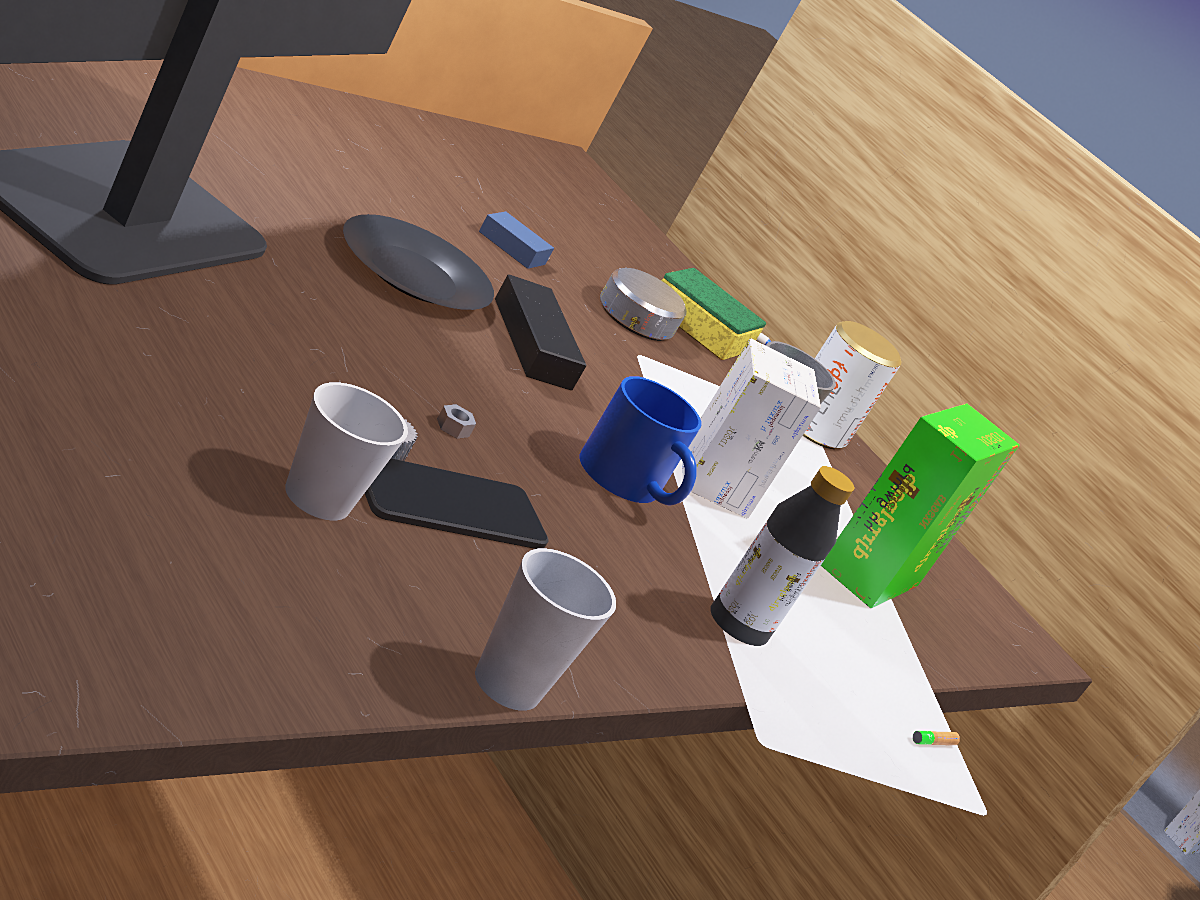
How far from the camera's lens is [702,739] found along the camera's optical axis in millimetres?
2278

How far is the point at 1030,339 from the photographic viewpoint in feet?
6.41

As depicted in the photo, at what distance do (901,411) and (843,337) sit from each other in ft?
1.27

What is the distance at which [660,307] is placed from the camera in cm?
174.8

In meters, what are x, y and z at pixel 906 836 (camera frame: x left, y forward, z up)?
(-0.354, 2.039, -0.446)

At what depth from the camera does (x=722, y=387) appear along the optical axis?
1.55 metres

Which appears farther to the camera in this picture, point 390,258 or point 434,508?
point 390,258

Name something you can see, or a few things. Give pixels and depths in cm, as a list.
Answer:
- mug [643,443]: 143.3 cm
- bottle [782,559]: 132.4 cm

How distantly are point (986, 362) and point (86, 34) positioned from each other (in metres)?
1.10

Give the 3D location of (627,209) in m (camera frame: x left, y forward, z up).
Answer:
(-0.032, 2.050, 0.279)

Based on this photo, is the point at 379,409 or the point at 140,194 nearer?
the point at 379,409

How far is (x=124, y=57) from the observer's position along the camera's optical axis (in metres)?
1.31

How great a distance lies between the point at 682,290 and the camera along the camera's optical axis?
181.5 cm

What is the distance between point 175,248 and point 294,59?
1.663ft

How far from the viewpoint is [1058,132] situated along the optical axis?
1.94 m

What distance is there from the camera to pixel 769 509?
5.169ft

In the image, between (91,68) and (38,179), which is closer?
(38,179)

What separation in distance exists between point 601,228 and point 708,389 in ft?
1.02
